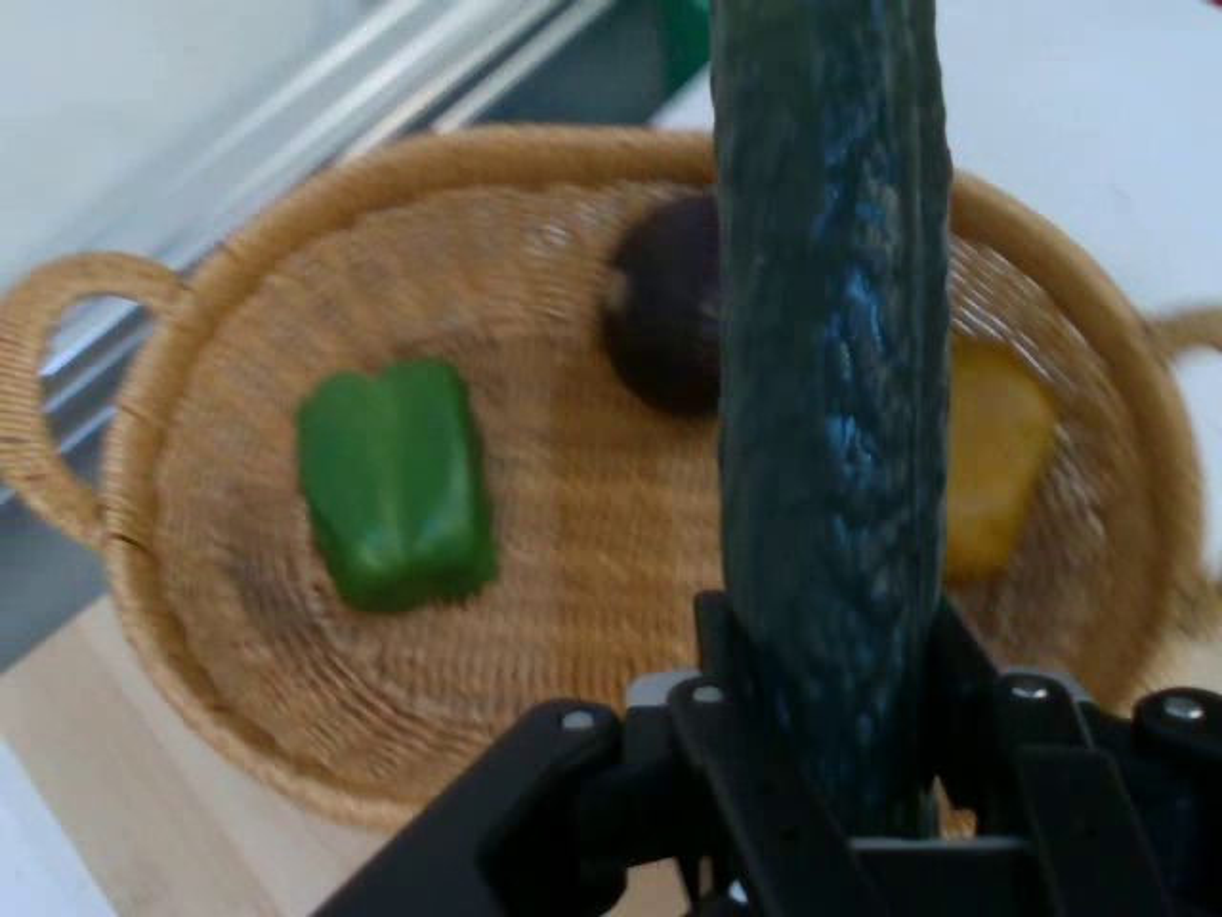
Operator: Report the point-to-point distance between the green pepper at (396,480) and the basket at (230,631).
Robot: 8.4 centimeters
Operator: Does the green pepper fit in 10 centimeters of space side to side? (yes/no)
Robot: Yes
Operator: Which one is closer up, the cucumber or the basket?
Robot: The cucumber is nearer.
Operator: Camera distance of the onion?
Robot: Roughly 40.9 centimeters.
